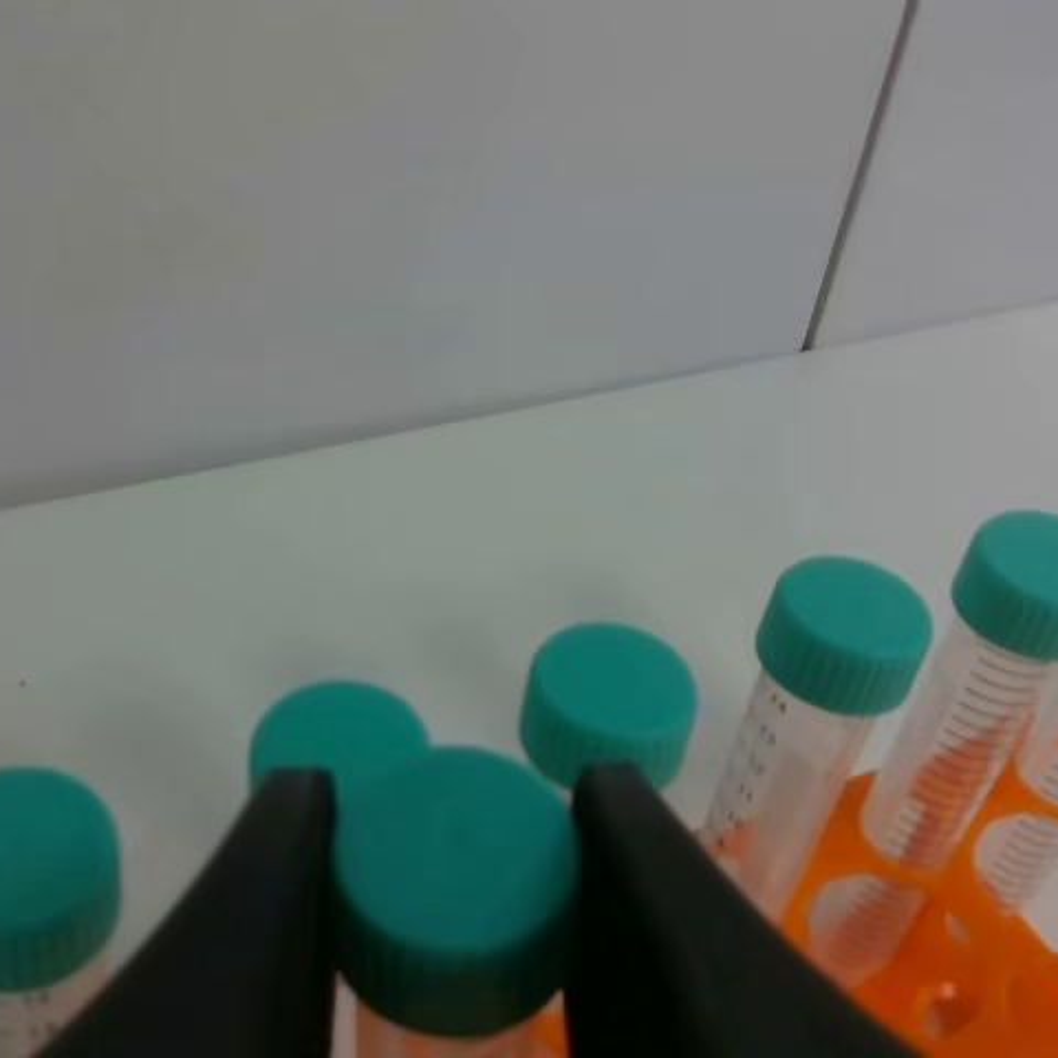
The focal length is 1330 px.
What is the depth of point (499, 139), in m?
0.371
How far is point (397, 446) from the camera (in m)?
0.420
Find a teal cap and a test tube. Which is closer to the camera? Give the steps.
Teal cap: at (12, 871), depth ≈ 14.1 cm
Test tube: at (843, 629), depth ≈ 17.9 cm
Depths: 14.1 < 17.9
Answer: teal cap
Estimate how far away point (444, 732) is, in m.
0.329
